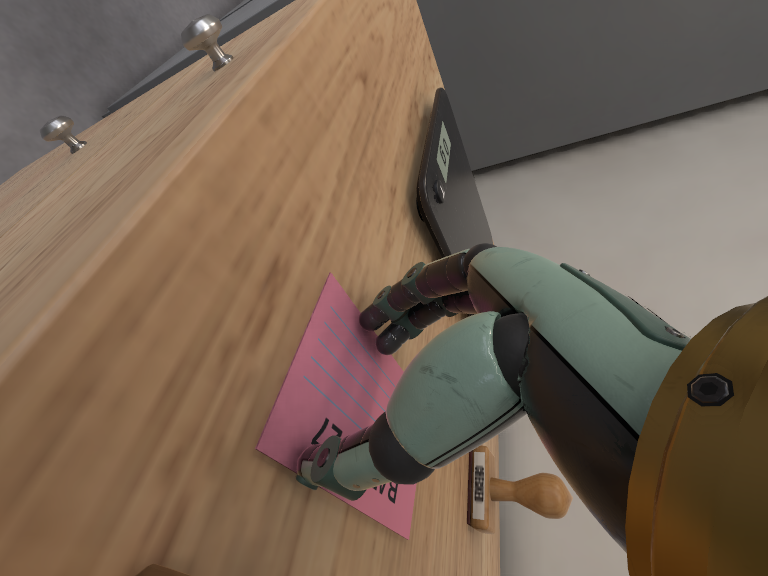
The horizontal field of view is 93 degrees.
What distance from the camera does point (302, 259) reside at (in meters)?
0.147

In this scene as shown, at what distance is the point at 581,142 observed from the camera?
2.356ft

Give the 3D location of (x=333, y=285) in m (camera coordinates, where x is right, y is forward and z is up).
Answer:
(-0.022, 0.160, 0.001)

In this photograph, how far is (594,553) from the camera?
350 millimetres

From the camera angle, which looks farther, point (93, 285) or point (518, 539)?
point (518, 539)

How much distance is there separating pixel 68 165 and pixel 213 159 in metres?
0.339

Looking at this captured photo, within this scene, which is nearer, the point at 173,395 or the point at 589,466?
the point at 589,466

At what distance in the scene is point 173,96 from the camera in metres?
0.314

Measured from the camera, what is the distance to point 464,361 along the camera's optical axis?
0.076m

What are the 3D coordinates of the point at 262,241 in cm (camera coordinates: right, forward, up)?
(-4.3, 12.8, 1.6)

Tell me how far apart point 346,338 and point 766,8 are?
2.536 ft

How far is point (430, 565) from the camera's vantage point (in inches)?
8.51

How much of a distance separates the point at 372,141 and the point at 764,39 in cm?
70.5

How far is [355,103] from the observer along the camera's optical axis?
209mm

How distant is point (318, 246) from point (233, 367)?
6.6cm

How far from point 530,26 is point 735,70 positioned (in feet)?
1.082

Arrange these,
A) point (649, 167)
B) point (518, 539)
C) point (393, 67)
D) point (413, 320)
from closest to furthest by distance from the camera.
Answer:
point (413, 320), point (393, 67), point (518, 539), point (649, 167)

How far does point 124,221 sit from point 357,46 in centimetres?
19.4

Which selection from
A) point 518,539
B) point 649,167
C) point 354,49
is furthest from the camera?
point 649,167

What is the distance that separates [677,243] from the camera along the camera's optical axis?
1.657 ft

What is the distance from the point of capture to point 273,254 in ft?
0.434

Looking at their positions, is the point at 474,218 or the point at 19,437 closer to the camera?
the point at 19,437

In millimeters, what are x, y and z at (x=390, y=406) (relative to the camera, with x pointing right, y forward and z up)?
(2, 89, -29)
